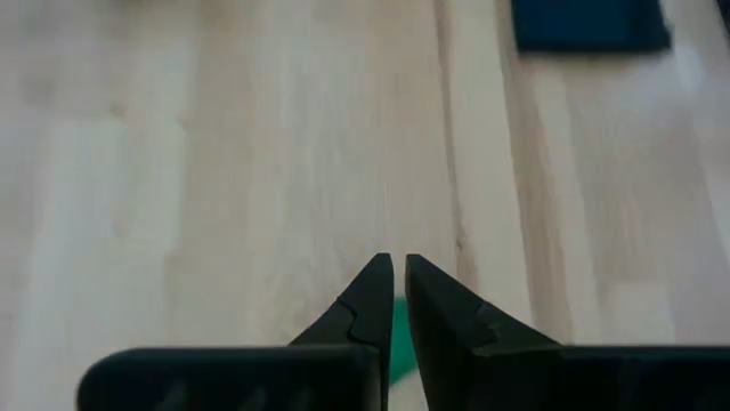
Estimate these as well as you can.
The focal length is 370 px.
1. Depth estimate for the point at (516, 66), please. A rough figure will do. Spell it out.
Twenty-nine centimetres
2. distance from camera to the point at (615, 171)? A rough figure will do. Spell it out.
Twenty-seven centimetres
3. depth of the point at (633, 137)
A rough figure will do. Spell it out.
Twenty-eight centimetres
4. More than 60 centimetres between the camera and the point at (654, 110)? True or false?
False
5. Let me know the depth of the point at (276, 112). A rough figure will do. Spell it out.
Twenty-seven centimetres
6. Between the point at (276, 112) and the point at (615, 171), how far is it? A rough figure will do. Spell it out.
Twenty-five centimetres
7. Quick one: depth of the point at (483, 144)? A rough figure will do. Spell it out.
Twenty-seven centimetres
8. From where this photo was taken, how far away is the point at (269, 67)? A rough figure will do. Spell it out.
Twenty-eight centimetres
